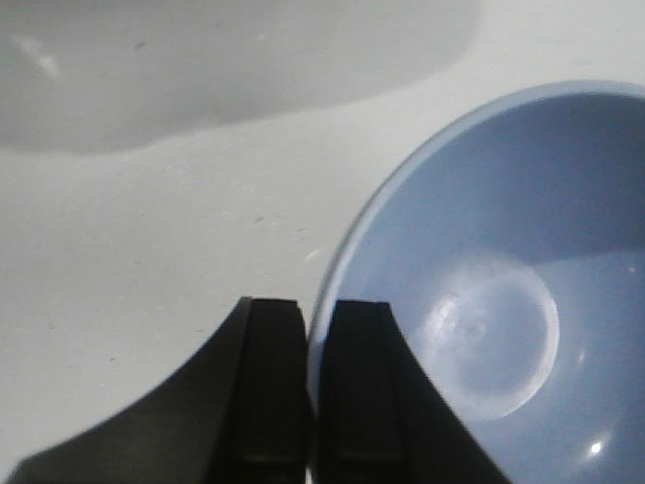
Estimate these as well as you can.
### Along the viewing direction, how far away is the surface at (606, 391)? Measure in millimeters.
166 millimeters.

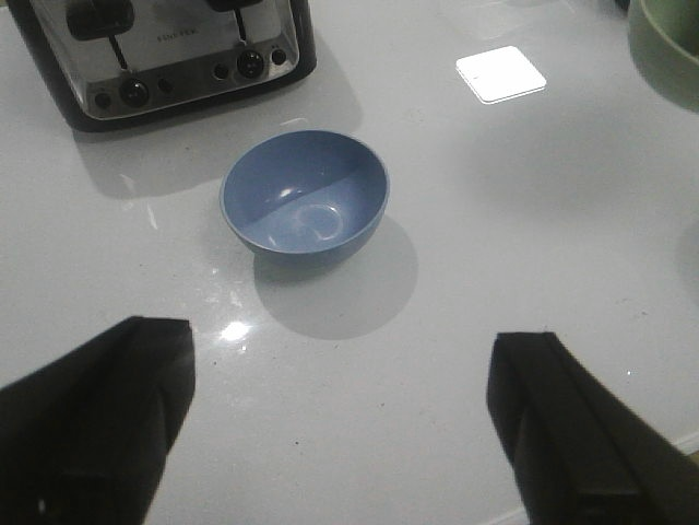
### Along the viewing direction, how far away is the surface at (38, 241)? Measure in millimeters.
478 millimeters.

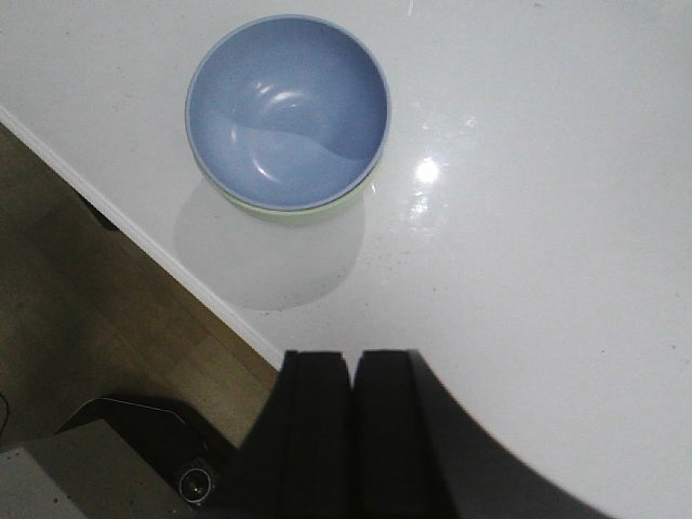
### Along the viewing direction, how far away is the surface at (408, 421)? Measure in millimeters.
93 millimeters.

